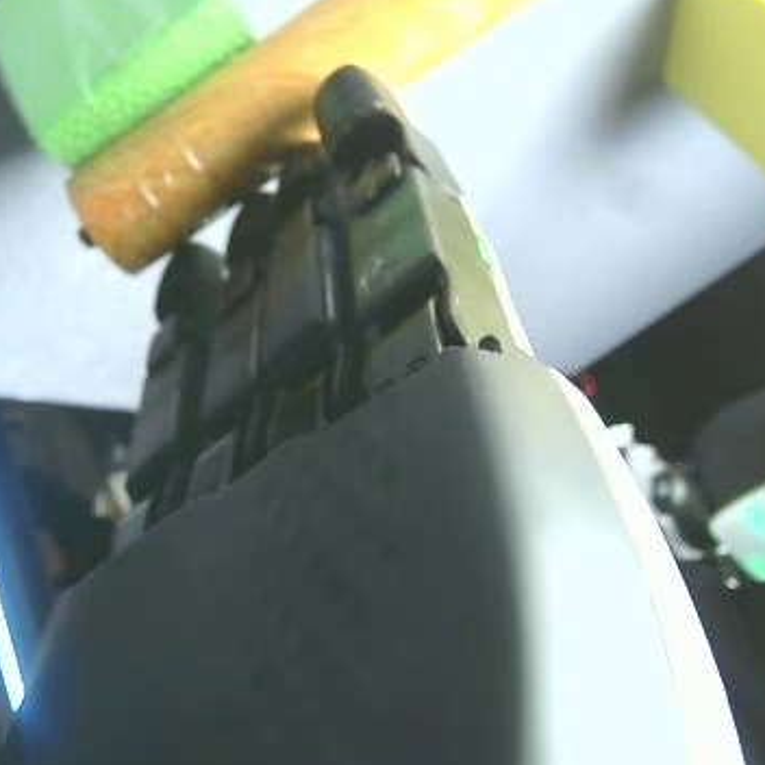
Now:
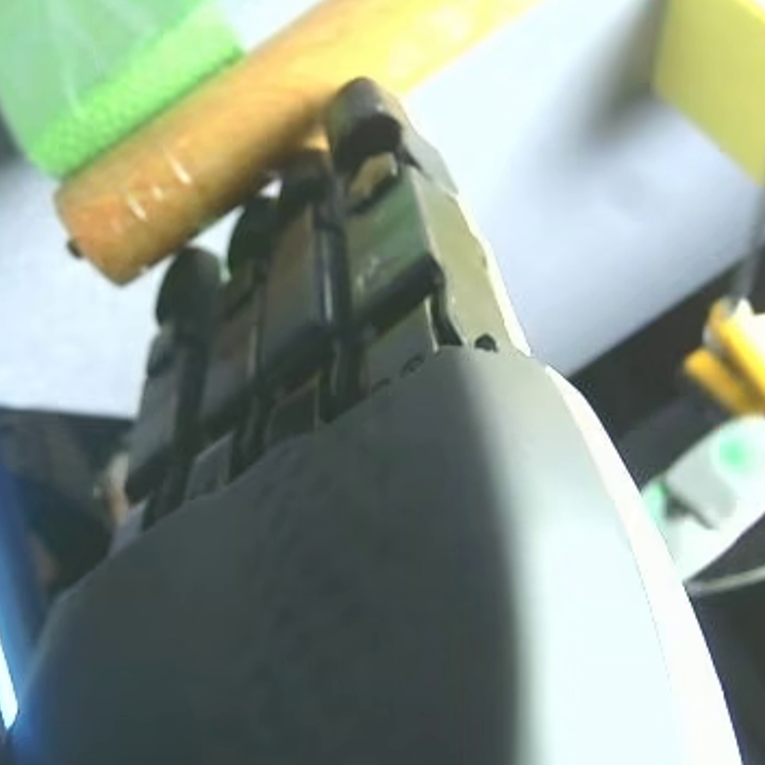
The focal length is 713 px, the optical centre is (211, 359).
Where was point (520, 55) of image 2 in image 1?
[530, 47]
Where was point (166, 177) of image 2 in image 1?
[178, 164]
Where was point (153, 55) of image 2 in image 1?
[165, 43]
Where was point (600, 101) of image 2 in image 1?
[611, 93]
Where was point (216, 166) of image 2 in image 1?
[228, 153]
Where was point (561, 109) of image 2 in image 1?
[572, 102]
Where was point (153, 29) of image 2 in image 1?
[165, 17]
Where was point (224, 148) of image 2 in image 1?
[237, 136]
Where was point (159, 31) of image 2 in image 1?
[172, 19]
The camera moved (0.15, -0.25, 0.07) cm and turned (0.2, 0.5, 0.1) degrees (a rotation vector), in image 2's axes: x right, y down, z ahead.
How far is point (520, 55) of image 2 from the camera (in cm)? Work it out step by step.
Same point in image 1: (530, 47)
Lens distortion: small
Corrected for the turn = (530, 47) rotated by (-0.2, -0.5, -0.1) degrees = (522, 51)
Parallax in y = 51 - 55 = -4 px, too small to triangulate
Depth by eye: about 32.7 cm
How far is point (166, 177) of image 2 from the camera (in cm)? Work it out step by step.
Same point in image 1: (178, 164)
Lens distortion: small
Corrected for the turn = (178, 164) rotated by (-0.2, -0.5, -0.1) degrees = (171, 167)
Parallax in y = 167 - 177 = -10 px
Pixels from centre = 167 - 359 = -192 px
Depth = (focal length * move down - pixels from centre * move ahead) / parallax = (713 * (-0.25) - (-192) * 0.07) / (-10) = (-178.25 - (-13.44)) / (-10) = -164.81 / (-10) = 16.5 cm
